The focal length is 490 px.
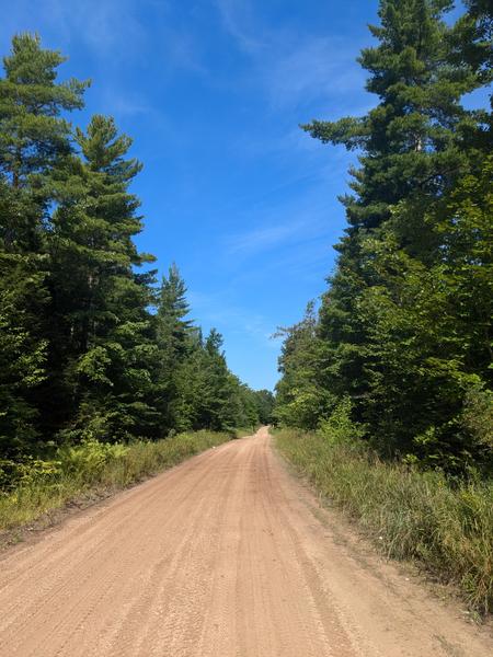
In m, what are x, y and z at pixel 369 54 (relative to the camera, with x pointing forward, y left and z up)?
(20.34, -5.09, 11.34)

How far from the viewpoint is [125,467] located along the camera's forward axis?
15.0 m

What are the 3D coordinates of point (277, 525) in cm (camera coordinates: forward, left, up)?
(836, -53, -334)

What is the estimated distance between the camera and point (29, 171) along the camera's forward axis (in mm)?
18219

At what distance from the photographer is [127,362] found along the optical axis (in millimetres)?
22688

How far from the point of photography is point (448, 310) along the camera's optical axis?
29.1ft

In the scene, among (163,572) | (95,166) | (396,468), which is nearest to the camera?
(163,572)

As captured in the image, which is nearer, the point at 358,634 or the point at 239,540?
the point at 358,634

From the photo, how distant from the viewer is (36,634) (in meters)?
4.19

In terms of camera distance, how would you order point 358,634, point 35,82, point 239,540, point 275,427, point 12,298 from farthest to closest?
point 275,427 > point 35,82 > point 12,298 > point 239,540 > point 358,634

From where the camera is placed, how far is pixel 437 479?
7781 mm

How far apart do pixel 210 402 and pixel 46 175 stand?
109ft

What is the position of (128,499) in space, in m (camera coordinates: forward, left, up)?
(11.56, 2.77, -4.03)

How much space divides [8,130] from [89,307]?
25.5ft

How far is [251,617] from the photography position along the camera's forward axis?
4.47 metres

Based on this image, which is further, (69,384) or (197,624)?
(69,384)

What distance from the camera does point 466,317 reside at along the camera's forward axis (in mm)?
8766

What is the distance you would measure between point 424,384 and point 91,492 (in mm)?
8198

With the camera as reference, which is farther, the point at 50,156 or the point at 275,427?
the point at 275,427

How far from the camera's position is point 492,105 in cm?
1280

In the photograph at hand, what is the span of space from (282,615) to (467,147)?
12.9 m

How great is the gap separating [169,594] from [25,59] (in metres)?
19.4

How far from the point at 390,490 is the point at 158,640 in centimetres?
466
